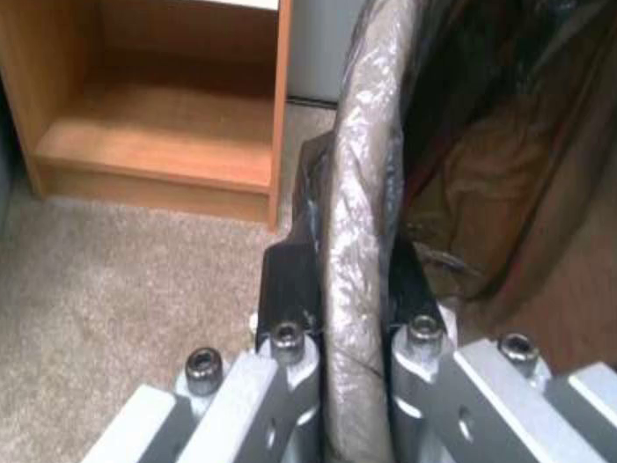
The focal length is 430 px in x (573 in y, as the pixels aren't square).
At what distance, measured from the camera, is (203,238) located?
0.685 meters

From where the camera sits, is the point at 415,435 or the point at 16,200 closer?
the point at 415,435

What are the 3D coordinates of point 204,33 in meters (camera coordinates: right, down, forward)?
(-0.216, -0.308, 0.863)

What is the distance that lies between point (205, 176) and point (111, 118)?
0.205 metres

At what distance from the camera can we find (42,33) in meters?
0.641

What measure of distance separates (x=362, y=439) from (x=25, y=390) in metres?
0.559

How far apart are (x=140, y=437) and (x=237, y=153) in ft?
2.144

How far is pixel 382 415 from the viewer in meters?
0.097

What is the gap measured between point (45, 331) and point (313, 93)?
2.027 feet

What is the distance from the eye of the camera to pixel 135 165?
2.170 feet

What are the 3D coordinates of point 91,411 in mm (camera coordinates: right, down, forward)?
(-264, 163, 505)

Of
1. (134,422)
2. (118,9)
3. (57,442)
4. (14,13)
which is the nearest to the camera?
(134,422)

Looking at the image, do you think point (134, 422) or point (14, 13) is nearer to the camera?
point (134, 422)

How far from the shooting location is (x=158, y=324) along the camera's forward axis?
586mm

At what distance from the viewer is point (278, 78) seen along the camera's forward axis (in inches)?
23.12

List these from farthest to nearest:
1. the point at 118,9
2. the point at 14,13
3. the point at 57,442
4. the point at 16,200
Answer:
1. the point at 118,9
2. the point at 16,200
3. the point at 14,13
4. the point at 57,442

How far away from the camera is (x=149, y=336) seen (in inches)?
22.57

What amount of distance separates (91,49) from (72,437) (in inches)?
22.07

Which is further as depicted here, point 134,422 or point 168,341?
point 168,341

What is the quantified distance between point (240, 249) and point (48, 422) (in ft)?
1.027

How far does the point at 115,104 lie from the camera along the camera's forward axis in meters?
0.746

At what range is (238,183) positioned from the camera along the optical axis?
672 millimetres

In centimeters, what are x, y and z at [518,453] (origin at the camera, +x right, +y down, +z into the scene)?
(3.4, 2.7, 7.1)
